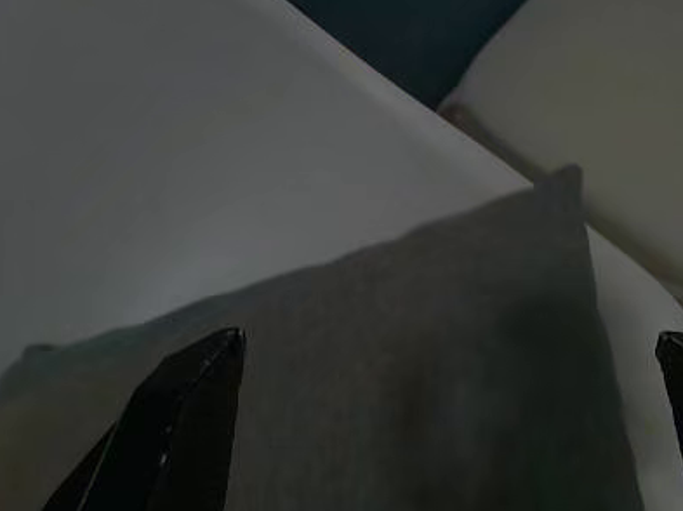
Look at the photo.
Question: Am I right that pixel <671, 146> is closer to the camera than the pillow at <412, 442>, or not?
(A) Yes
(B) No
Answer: B

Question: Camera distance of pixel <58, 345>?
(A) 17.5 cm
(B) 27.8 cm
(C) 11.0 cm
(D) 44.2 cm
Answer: D

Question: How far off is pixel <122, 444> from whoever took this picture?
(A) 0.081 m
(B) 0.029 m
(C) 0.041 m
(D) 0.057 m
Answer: A

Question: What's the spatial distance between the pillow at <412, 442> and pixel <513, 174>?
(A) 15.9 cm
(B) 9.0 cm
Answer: A

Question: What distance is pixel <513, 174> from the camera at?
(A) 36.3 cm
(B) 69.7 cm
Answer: A

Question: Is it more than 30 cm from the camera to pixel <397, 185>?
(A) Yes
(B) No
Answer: A

